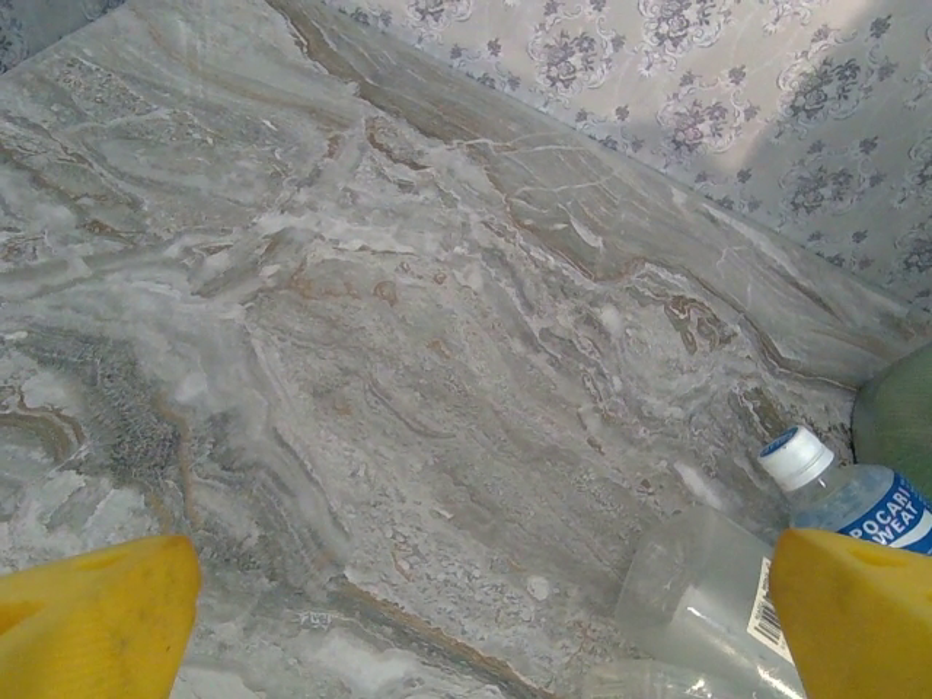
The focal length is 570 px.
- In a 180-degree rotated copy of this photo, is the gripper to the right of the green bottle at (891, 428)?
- yes
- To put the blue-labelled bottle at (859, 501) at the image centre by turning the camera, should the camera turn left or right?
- right
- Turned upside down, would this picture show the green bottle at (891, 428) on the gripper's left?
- yes
